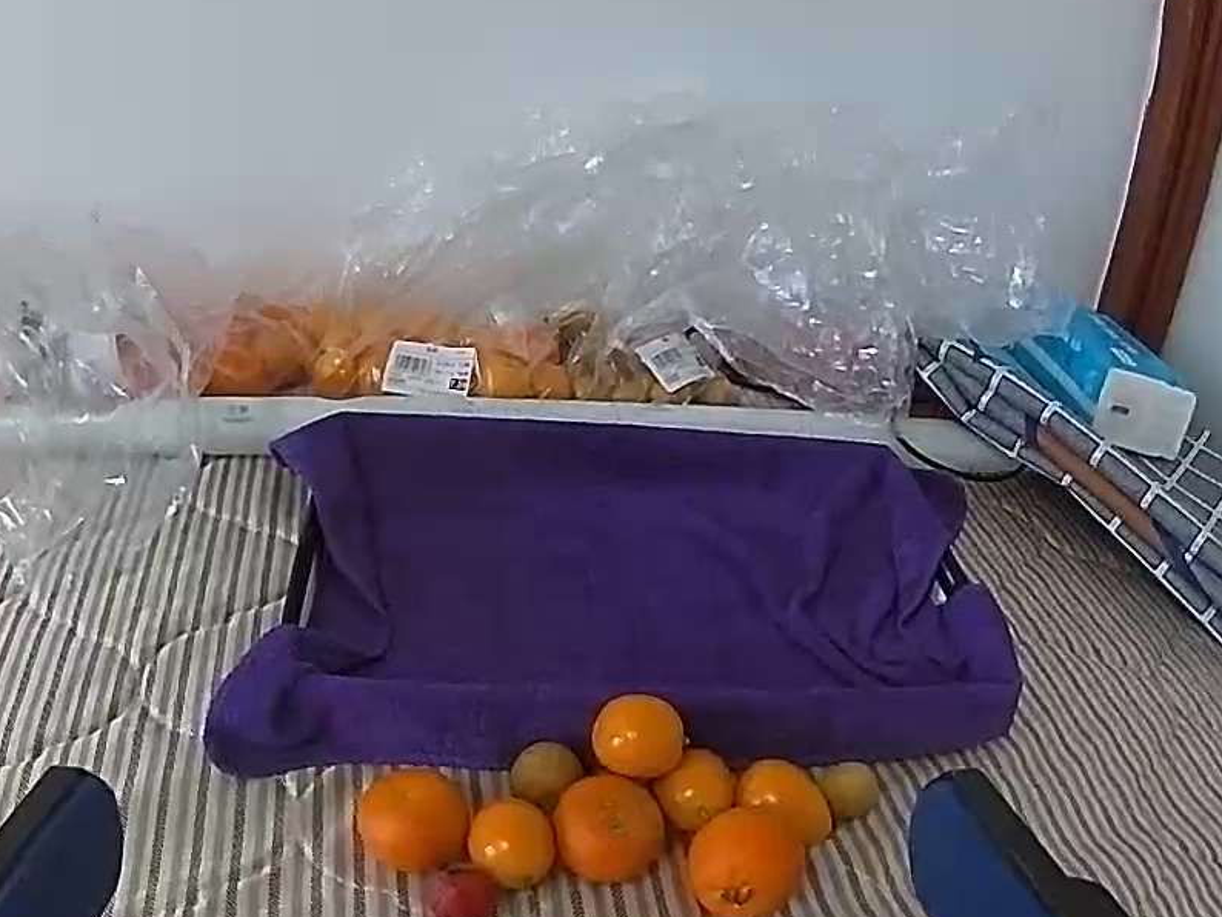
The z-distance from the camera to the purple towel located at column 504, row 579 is 46.5 centimetres.
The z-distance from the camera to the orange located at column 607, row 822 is 32.2 centimetres.
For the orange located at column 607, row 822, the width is 3.9 centimetres.
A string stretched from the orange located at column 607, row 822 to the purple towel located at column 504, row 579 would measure 16.6 centimetres.
